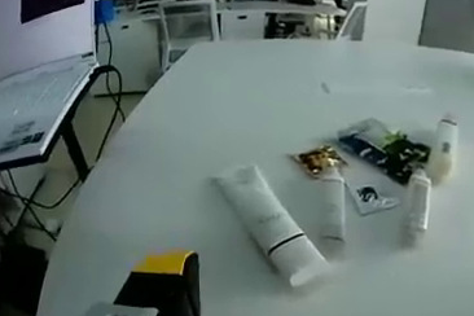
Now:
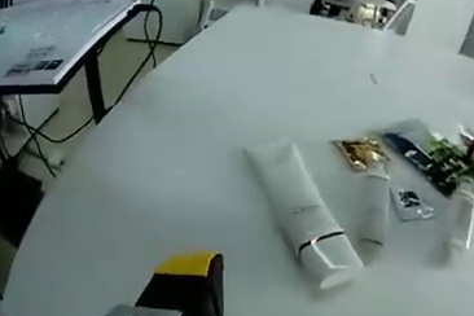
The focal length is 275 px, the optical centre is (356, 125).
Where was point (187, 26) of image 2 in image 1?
[149, 71]
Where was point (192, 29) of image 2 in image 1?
[154, 73]
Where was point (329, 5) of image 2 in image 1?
[284, 23]
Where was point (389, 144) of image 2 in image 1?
[344, 148]
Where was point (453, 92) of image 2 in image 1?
[407, 85]
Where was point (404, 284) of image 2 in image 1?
[371, 271]
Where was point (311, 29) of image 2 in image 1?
[264, 52]
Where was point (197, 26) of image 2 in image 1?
[159, 69]
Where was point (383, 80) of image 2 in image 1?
[336, 88]
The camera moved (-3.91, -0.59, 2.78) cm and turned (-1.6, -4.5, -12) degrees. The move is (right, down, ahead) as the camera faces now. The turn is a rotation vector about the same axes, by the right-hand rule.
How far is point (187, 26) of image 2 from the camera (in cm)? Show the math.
Match in image 1: (149, 71)
Lens distortion: too large to triangulate
Depth ≈ 209.0 cm
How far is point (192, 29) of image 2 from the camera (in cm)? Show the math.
Match in image 1: (154, 73)
Lens distortion: too large to triangulate
Depth ≈ 212.5 cm
